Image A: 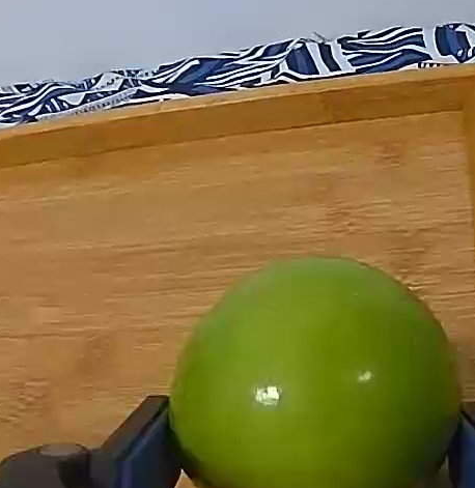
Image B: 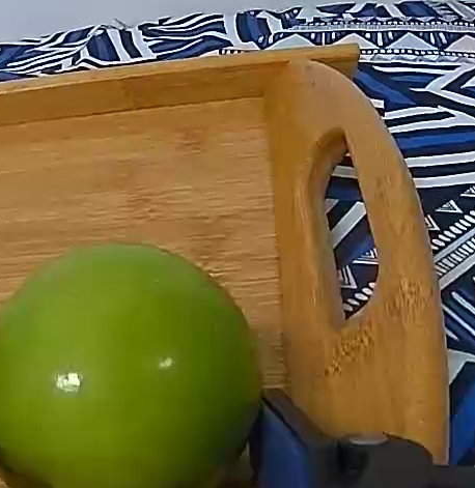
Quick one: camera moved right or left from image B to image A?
left

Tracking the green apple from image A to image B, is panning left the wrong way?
no

